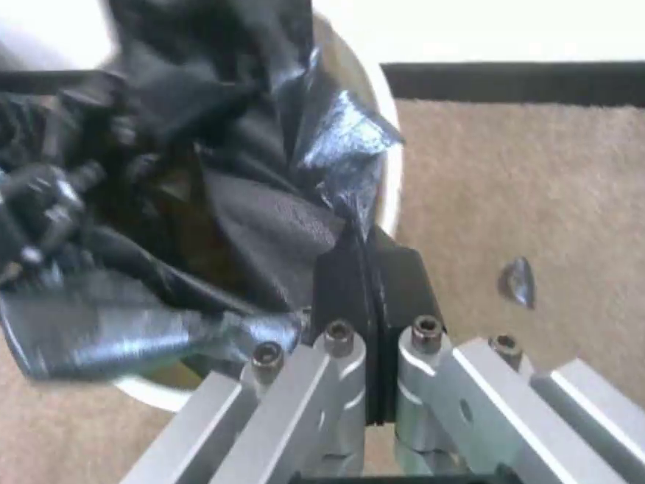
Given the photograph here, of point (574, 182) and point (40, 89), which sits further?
point (40, 89)

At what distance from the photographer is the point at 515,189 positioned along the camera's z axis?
478mm

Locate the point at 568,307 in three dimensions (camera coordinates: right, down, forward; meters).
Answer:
(0.296, 0.059, 0.419)

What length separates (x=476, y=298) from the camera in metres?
0.449

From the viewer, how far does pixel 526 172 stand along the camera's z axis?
0.481 m

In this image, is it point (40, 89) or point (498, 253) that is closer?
point (498, 253)

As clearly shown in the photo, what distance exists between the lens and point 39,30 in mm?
713

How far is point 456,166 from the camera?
51.3 cm

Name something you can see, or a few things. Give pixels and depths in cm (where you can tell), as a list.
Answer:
- small black scrap (518, 282): 44.1 cm
- bag (233, 194)

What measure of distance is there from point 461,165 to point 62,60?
0.833 metres

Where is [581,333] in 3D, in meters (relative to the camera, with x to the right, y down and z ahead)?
(0.303, 0.080, 0.408)

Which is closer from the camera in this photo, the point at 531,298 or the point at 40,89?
the point at 531,298

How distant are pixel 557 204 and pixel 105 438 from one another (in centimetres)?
68.4

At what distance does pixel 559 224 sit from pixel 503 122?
0.136 metres

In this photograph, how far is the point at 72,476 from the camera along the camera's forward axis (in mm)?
526

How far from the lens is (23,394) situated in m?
0.593

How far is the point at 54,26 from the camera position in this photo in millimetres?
695

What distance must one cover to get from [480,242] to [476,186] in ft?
0.210
